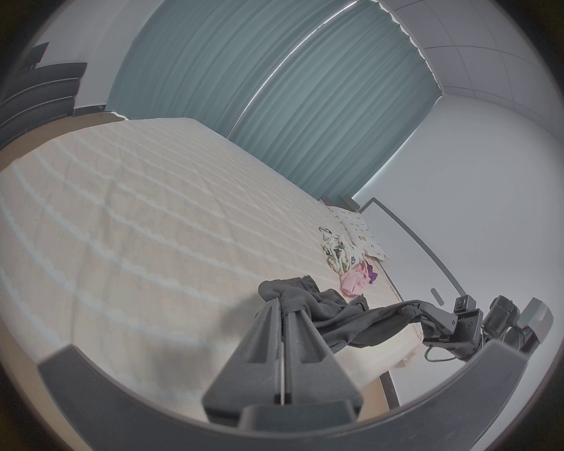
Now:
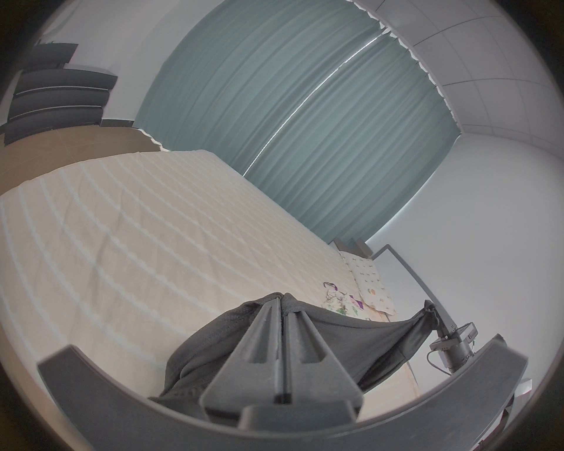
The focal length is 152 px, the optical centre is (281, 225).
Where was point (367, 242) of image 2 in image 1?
[353, 198]
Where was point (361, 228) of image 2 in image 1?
[347, 184]
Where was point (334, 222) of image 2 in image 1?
[321, 179]
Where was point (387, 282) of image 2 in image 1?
[376, 232]
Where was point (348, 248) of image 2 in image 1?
[336, 204]
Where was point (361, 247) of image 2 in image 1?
[348, 203]
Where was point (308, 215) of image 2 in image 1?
[295, 173]
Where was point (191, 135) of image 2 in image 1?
[168, 106]
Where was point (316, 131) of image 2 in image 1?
[298, 90]
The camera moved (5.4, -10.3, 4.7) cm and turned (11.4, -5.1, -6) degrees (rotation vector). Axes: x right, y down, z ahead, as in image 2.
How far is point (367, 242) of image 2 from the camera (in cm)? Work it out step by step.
In image 1: (353, 198)
Lens distortion: too large to triangulate
Estimated depth ≈ 182.2 cm
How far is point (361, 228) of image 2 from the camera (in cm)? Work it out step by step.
In image 1: (347, 184)
Lens distortion: small
Corrected for the turn = (347, 184) rotated by (-11.4, 5.1, 6) degrees = (364, 222)
Disparity in y = 222 - 228 = -6 px, too small to triangulate
Estimated depth ≈ 180.2 cm
